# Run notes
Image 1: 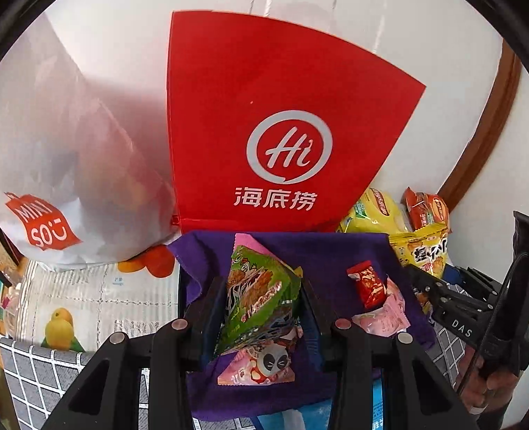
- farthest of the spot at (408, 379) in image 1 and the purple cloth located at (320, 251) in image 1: purple cloth located at (320, 251) in image 1
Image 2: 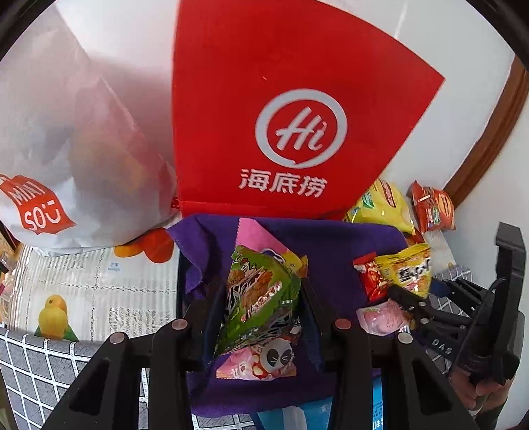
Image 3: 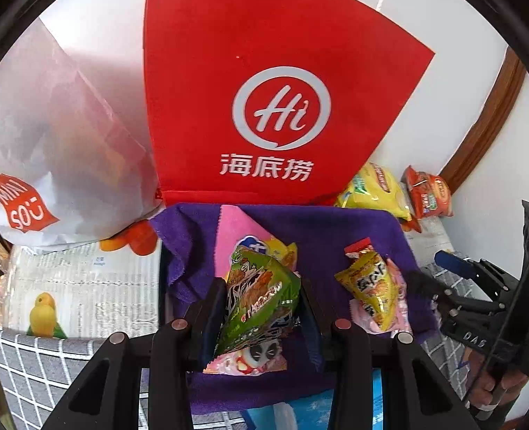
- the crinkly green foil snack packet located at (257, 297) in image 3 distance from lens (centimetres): 9.1
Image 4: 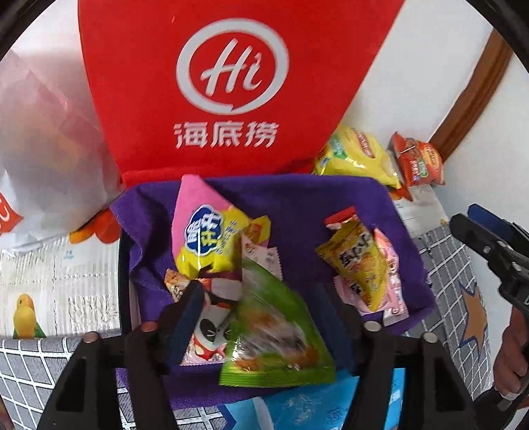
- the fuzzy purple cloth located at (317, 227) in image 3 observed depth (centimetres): 28.2
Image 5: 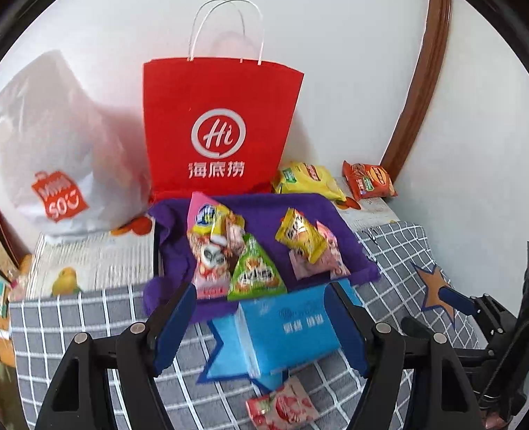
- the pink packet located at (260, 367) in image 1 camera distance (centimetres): 14.2
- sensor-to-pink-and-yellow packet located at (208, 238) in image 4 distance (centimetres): 15.1
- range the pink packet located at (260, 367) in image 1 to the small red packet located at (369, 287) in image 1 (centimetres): 19.4
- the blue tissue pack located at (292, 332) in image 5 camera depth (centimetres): 20.4
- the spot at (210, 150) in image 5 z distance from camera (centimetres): 32.4
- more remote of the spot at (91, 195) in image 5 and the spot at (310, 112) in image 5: spot at (310, 112) in image 5
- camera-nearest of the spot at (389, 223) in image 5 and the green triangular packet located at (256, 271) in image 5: green triangular packet located at (256, 271) in image 5
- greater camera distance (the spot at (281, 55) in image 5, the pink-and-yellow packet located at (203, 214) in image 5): spot at (281, 55) in image 5
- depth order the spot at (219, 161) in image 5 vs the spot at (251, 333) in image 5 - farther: spot at (219, 161) in image 5
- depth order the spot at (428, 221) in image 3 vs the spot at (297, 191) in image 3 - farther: spot at (428, 221) in image 3
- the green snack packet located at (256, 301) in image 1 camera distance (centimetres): 8.8
